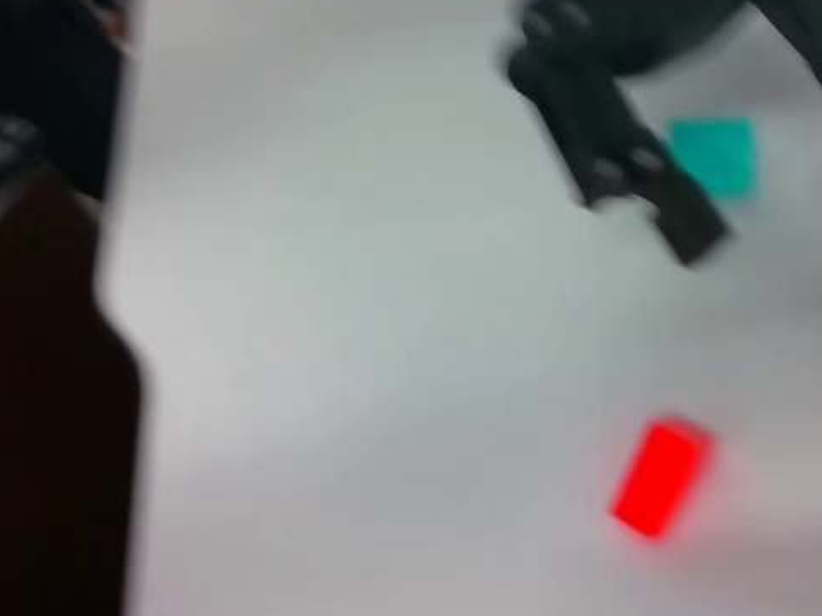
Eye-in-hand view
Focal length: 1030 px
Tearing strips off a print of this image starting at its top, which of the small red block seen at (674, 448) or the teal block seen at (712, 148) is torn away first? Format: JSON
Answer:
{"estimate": "the teal block"}
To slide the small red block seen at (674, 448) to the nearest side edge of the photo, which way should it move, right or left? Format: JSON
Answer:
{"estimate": "right"}
